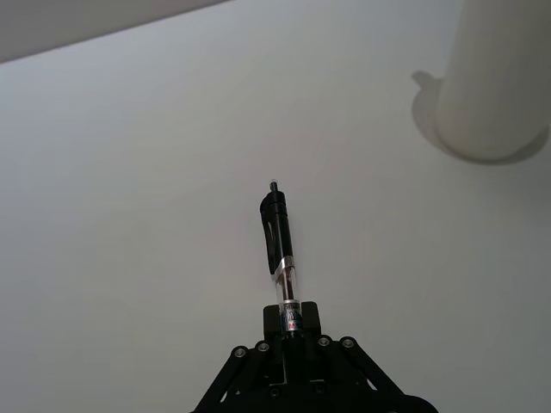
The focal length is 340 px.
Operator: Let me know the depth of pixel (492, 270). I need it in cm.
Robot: Close to 19.5 cm.
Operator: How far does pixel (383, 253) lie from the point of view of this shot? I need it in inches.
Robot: Depth: 8.1 in.
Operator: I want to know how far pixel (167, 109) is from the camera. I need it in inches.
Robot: That's 11.3 in.
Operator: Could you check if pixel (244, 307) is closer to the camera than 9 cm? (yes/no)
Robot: no
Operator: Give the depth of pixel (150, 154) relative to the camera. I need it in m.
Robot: 0.263 m.
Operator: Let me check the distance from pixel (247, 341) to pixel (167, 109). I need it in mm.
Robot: The distance is about 200 mm.
